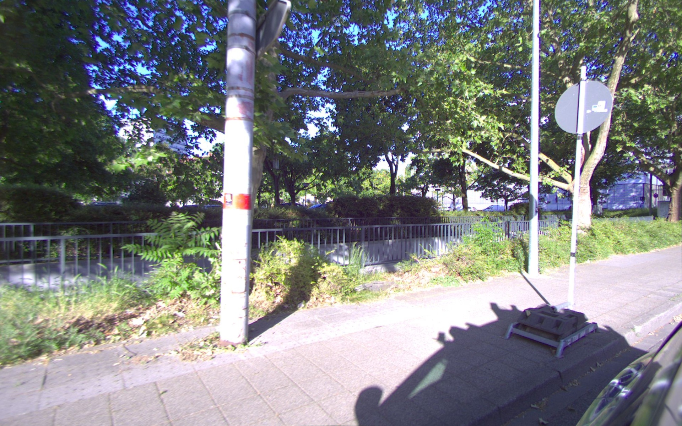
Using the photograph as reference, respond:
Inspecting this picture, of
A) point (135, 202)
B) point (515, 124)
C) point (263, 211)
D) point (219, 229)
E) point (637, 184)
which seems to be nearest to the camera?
point (135, 202)

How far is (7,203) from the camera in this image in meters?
8.36

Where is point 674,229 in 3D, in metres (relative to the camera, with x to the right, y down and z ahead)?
(14.41, 0.84, 15.04)

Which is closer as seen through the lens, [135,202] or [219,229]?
[135,202]

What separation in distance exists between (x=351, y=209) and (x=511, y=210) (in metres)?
13.0

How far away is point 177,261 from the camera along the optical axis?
14.9 ft

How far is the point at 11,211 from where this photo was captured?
332 inches

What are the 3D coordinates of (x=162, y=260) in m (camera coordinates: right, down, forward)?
(-2.18, 0.62, 4.42)

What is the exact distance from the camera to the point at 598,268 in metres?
8.18

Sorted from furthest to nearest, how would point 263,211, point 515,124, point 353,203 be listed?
point 515,124 > point 353,203 > point 263,211

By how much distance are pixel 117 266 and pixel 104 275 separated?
522 centimetres

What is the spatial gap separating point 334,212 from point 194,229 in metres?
9.91

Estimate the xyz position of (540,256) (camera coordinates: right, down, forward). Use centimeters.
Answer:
(484, 108, 838)

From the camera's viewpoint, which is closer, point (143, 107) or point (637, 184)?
point (143, 107)

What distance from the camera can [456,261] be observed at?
706 centimetres

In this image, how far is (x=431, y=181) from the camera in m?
35.9

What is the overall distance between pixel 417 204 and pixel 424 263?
29.6ft

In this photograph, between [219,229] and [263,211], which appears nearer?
[219,229]

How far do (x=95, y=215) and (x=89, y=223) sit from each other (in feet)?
0.90

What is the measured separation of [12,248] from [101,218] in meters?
1.86

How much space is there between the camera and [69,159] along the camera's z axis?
19.0 m

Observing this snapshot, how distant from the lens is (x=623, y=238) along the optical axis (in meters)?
10.8

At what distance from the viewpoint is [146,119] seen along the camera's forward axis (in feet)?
16.7
